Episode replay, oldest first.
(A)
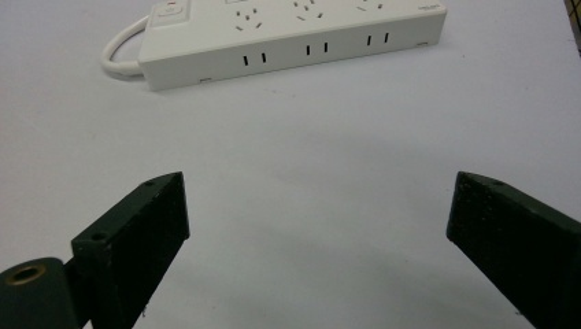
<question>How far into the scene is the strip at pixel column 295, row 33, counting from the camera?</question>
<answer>198 millimetres</answer>
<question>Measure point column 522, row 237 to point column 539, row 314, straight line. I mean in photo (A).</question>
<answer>17 millimetres</answer>
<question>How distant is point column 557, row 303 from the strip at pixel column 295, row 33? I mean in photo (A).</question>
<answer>186 millimetres</answer>
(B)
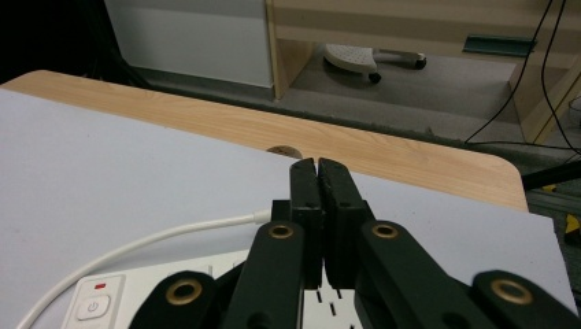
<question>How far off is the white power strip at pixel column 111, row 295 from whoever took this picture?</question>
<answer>190 millimetres</answer>
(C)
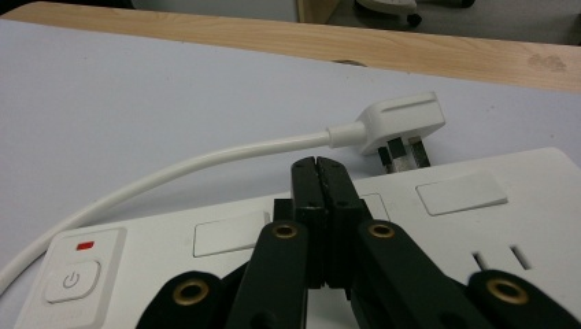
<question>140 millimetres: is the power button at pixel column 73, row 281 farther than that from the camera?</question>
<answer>no</answer>
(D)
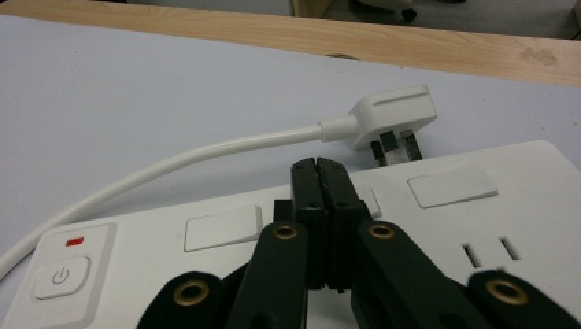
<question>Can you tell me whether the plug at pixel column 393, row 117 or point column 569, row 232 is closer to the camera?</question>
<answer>point column 569, row 232</answer>
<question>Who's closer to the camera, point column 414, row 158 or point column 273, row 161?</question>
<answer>point column 414, row 158</answer>
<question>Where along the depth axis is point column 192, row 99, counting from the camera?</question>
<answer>209 millimetres</answer>
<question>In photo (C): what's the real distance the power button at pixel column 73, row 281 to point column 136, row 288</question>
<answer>24 millimetres</answer>
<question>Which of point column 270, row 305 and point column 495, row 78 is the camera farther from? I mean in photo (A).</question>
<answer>point column 495, row 78</answer>
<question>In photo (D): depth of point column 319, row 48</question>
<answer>275 millimetres</answer>
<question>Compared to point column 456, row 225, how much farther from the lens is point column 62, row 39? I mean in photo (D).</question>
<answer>197 millimetres</answer>
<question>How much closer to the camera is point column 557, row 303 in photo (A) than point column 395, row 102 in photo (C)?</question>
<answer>69 millimetres</answer>
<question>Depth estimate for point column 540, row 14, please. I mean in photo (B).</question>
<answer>999 millimetres</answer>
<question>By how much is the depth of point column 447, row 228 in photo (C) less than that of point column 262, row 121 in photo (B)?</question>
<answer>305 millimetres</answer>
